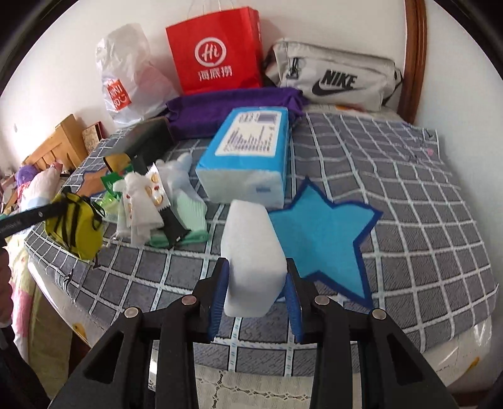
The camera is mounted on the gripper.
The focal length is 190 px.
Query: Width across the white sponge block, please. [centimeters] Reply in plain English.
Result: I'd estimate 3.5 cm.
Query: Between the white sponge block and the blue tissue pack, which is at greater depth? Reply in plain English.
Result: The blue tissue pack, by depth.
